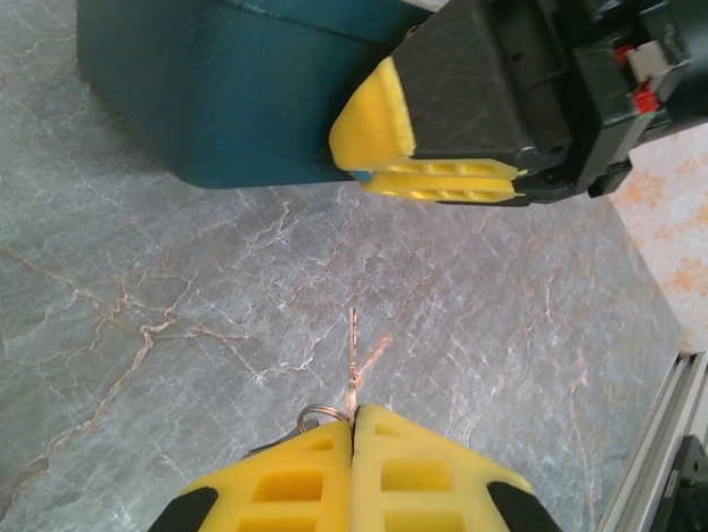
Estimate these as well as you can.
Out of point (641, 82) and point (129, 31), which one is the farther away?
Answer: Point (129, 31)
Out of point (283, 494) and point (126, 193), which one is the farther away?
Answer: Point (126, 193)
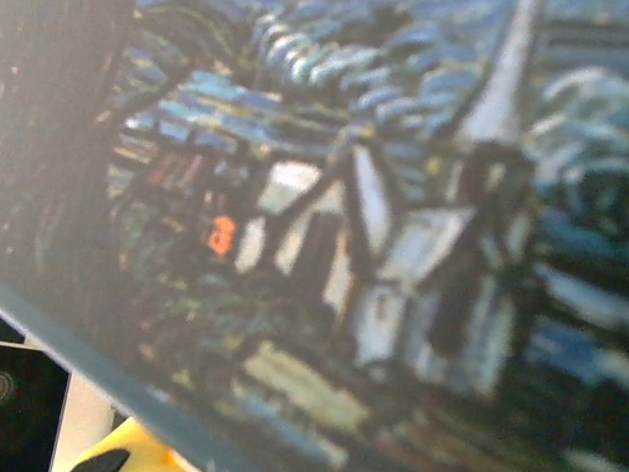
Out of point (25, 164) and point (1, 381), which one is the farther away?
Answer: Point (1, 381)
